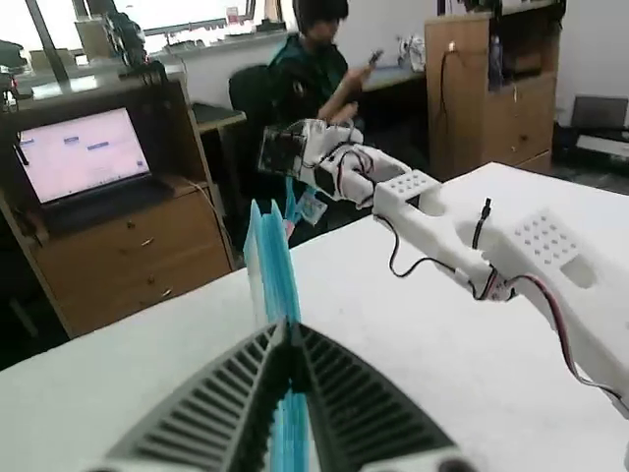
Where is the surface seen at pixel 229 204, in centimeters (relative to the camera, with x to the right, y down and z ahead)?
(-41.1, -15.6, 213.2)

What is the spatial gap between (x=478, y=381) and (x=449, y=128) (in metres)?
1.81

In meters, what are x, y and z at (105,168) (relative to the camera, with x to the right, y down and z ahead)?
(-0.641, -0.208, 1.364)

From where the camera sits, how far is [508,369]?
0.39 meters

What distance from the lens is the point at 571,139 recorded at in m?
2.25

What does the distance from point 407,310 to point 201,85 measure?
175.2cm

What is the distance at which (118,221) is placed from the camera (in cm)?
122.7

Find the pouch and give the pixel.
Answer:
[271,256]

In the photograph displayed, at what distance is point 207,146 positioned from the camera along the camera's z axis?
197.8 centimetres

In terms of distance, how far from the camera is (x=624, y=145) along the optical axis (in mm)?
2084

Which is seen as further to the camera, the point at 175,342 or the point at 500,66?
the point at 500,66

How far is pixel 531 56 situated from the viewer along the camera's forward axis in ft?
6.66

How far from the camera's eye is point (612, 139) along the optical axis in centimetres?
212.7

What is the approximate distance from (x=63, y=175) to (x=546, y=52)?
2.02 metres

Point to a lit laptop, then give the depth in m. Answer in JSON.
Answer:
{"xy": [84, 158], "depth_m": 1.322}

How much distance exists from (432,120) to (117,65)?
137.1 centimetres

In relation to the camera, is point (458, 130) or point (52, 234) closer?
point (52, 234)

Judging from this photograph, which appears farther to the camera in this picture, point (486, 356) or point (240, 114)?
point (240, 114)

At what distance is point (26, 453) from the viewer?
15.43 inches
